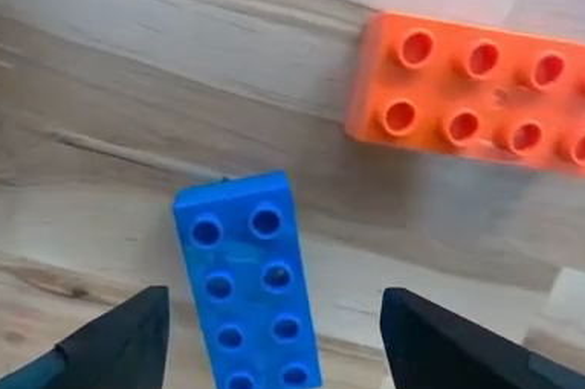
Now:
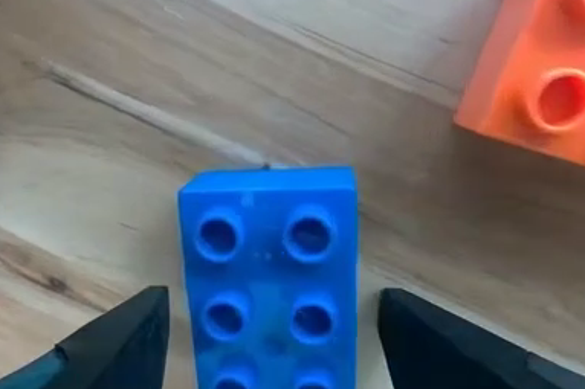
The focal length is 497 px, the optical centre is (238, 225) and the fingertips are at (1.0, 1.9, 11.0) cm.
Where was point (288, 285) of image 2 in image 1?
[257, 257]
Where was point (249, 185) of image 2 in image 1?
[220, 194]
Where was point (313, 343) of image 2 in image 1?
[280, 293]
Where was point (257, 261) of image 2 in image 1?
[234, 245]
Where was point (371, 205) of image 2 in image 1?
[300, 194]
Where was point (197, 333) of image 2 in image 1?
[200, 302]
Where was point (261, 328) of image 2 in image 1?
[244, 290]
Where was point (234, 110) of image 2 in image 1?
[195, 143]
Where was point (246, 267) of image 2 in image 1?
[227, 250]
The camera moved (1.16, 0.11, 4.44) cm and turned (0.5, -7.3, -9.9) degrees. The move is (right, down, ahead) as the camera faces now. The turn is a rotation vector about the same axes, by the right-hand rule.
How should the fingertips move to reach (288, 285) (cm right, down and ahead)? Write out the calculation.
In image 1: (257, 257)
Lens distortion: small
With the camera's turn undone = (257, 257) rotated by (-0.5, 7.3, 9.9) degrees = (315, 270)
Shift in x = 315 − 288 = 27 px
Pixels from centre = 315 − 238 = 77 px
Depth = (focal length × move right − pixels from centre × move ahead) ÷ shift = (497 × 1.16 − 77 × 4.44) ÷ 27 = (576.52 − 341.88) ÷ 27 = 234.64 ÷ 27 = 8.7 cm
Right of the camera = (x − centre x) × depth ÷ focal length = (288 − 238) × 8.7 ÷ 497 = 0.9 cm
Down from the camera = (y − centre y) × depth ÷ focal length = (285 − 225) × 8.7 ÷ 497 = 1.1 cm
From the fingertips = (right, down, depth) − fingertips = (0.9, 1.1, 8.7) − (1.0, 1.9, 11.0) = (-0.1, -0.8, -2.3) cm
Between the fingers? maybe
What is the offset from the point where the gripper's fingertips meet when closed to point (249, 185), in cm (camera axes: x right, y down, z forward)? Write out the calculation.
In image 1: (220, 194)
Lens distortion: small
With the camera's turn undone = (220, 194) rotated by (-0.5, 7.3, 9.9) degrees = (288, 201)
Shift in x = 288 − 249 = 39 px
Pixels from centre = 288 − 238 = 50 px
Depth = (focal length × move right − pixels from centre × move ahead) ÷ shift = (497 × 1.16 − 50 × 4.44) ÷ 39 = (576.52 − 222) ÷ 39 = 354.52 ÷ 39 = 9.1 cm
Right of the camera = (x − centre x) × depth ÷ focal length = (249 − 238) × 9.1 ÷ 497 = 0.2 cm
Down from the camera = (y − centre y) × depth ÷ focal length = (185 − 225) × 9.1 ÷ 497 = -0.7 cm
From the fingertips = (right, down, depth) − fingertips = (0.2, -0.7, 9.1) − (1.0, 1.9, 11.0) = (-0.8, -2.6, -1.9) cm
Between the fingers? no
